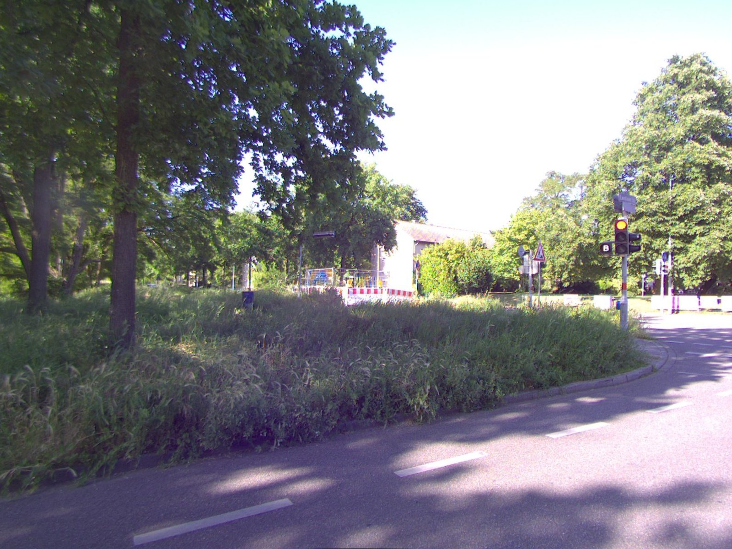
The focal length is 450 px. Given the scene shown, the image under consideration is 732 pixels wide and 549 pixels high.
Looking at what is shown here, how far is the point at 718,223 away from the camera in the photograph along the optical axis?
86.6ft

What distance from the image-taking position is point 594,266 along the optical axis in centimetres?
3356

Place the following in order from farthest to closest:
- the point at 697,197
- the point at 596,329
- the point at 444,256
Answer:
the point at 444,256
the point at 697,197
the point at 596,329

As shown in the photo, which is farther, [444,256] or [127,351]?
[444,256]

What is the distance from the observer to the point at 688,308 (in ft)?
92.9

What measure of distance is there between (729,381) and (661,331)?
8.44 meters

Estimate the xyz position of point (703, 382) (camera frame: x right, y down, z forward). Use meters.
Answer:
(5.37, 1.65, 7.19)

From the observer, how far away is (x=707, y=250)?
87.3 ft

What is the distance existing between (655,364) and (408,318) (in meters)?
5.09

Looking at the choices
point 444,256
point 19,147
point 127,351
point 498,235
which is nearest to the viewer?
point 127,351

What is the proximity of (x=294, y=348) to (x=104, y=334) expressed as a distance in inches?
94.6

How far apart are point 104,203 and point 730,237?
101 ft

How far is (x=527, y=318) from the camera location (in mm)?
8073

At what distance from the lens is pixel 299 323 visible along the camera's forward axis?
7.88 metres

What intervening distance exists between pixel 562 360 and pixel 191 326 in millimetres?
6188

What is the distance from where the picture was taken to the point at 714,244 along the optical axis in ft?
83.2

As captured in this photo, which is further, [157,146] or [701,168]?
[701,168]

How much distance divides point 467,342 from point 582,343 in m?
2.08

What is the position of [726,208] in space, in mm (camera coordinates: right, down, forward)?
(21453, -3746, 26973)

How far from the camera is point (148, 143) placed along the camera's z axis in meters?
5.07

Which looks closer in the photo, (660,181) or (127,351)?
(127,351)

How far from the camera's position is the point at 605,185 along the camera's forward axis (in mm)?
30103

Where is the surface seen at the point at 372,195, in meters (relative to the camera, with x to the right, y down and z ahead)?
(0.49, -5.67, 33.52)
